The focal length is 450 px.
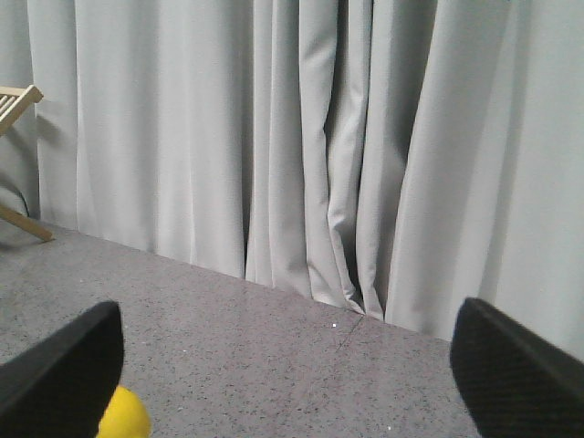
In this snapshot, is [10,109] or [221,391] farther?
[10,109]

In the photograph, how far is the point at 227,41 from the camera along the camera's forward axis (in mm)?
642

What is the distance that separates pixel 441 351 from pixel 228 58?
1.605 feet

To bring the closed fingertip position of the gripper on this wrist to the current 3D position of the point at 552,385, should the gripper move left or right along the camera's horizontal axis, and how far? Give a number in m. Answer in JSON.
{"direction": "right", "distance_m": 0.044}

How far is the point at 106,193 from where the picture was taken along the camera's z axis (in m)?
0.81

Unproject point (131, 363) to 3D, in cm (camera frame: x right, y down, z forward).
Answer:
(-18.1, 17.1, 49.8)

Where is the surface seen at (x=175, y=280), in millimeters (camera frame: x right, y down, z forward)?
(-188, 112, 702)

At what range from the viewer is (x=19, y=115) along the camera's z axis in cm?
74.6

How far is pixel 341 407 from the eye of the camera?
1.474ft

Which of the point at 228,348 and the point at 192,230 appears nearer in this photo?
the point at 228,348

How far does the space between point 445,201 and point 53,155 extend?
0.71 m

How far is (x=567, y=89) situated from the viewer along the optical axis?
490 millimetres

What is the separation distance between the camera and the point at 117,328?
0.360 ft

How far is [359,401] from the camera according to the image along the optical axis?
1.508ft

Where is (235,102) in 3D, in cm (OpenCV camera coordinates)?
(-8.9, -15.9, 66.8)

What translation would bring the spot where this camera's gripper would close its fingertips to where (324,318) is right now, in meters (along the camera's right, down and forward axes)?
(0.039, 0.118, 0.496)

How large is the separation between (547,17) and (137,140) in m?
0.62

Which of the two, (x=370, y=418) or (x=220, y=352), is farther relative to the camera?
(x=220, y=352)

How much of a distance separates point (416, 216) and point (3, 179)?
835 mm

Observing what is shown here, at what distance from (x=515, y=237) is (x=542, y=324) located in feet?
0.35

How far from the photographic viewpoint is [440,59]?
1.647 feet

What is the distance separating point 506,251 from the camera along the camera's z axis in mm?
560

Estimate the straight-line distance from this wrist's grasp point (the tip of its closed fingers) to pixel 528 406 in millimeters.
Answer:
54

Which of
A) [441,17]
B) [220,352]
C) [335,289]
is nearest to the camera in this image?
[441,17]

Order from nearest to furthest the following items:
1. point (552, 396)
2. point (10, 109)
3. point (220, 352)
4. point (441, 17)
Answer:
point (552, 396) → point (441, 17) → point (220, 352) → point (10, 109)

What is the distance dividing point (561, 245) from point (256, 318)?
0.38m

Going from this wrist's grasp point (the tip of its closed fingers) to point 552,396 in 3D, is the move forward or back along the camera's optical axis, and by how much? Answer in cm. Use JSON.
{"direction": "back", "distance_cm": 3.9}
